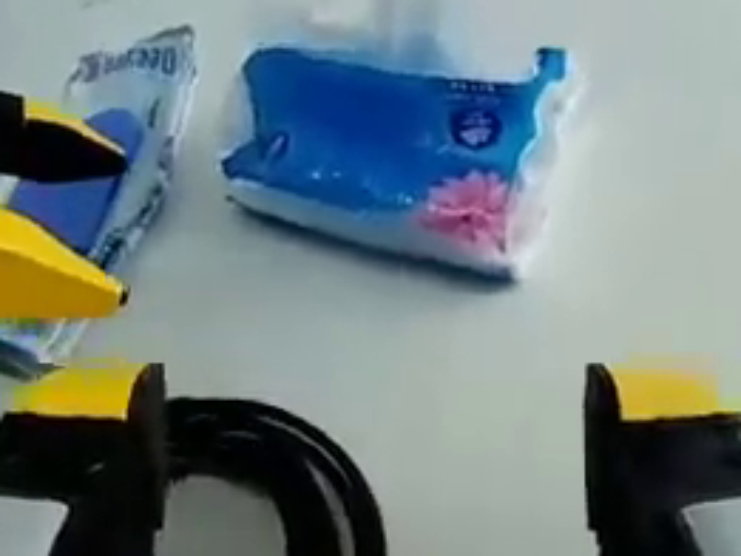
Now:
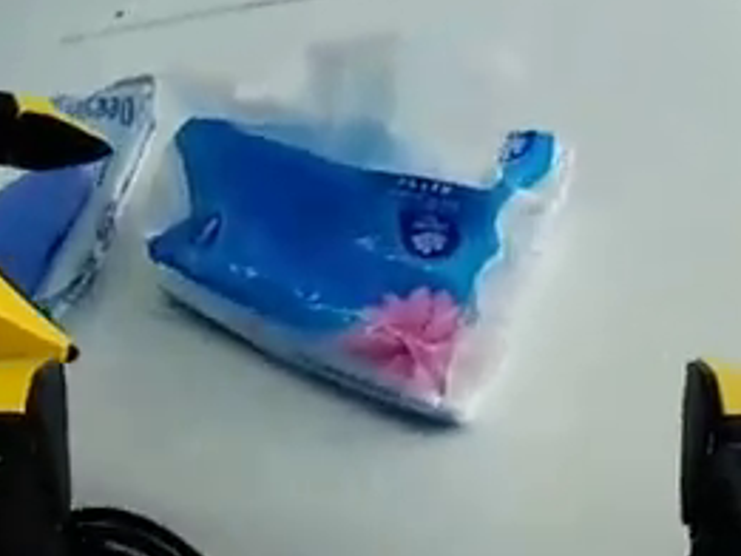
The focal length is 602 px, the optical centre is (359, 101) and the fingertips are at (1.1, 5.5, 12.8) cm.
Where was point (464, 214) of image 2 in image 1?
[505, 107]
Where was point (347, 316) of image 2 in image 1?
[414, 199]
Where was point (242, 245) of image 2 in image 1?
[313, 153]
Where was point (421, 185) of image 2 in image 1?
[470, 86]
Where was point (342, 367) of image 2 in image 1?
[414, 241]
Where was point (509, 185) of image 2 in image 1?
[543, 78]
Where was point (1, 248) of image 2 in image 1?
[49, 209]
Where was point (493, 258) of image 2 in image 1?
[532, 141]
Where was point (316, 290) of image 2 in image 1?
[383, 183]
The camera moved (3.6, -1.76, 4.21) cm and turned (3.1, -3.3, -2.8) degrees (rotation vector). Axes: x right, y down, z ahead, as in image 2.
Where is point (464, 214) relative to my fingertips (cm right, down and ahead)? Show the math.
In image 1: (505, 107)
Lens distortion: small
Without the rotation = (505, 107) rotated by (-3.1, 3.3, 2.8) degrees = (541, 148)
Parallax in x = 541 - 464 = 77 px
Pixels from centre = 541 - 359 = 182 px
Depth = (focal length × move right - pixels from centre × move ahead) / parallax = (602 × 3.6 - 182 × 4.21) / 77 = (2167.2 - 766.22) / 77 = 1400.98 / 77 = 18.2 cm
Right of the camera = (x - centre x) × depth / focal length = (464 - 359) × 18.2 / 602 = 3.2 cm
Down from the camera = (y - centre y) × depth / focal length = (214 - 101) × 18.2 / 602 = 3.4 cm
Offset = (right, down, depth) - fingertips = (3.2, 3.4, 18.2) - (1.1, 5.5, 12.8) = (2.1, -2.1, 5.4) cm
Is that point where the fingertips would close? no
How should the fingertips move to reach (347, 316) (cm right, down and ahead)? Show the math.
In image 1: (414, 199)
Lens distortion: small
Without the rotation = (414, 199) rotated by (-3.1, 3.3, 2.8) degrees = (444, 237)
Parallax in x = 444 - 347 = 97 px
Pixels from centre = 444 - 359 = 85 px
Depth = (focal length × move right - pixels from centre × move ahead) / parallax = (602 × 3.6 - 85 × 4.21) / 97 = (2167.2 - 357.85) / 97 = 1809.35 / 97 = 18.7 cm
Right of the camera ≈ -0.4 cm
Down from the camera ≈ 7.0 cm
Offset = (right, down, depth) - fingertips = (-0.4, 7.0, 18.7) - (1.1, 5.5, 12.8) = (-1.5, 1.5, 5.9) cm
Is that point where the fingertips would close? no
